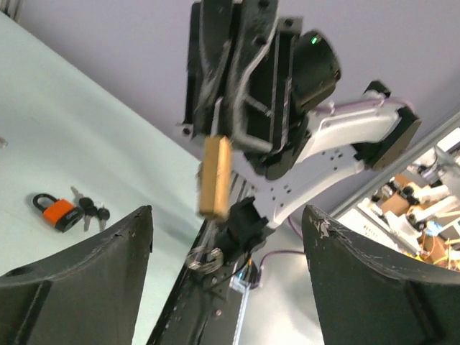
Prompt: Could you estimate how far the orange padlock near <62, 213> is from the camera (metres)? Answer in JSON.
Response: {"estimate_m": 0.471}

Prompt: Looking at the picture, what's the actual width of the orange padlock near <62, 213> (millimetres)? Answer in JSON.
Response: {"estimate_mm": 41}

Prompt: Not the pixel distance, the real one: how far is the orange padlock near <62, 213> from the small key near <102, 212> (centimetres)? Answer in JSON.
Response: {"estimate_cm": 7.2}

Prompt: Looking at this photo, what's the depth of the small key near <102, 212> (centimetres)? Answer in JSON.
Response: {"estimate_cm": 53.2}

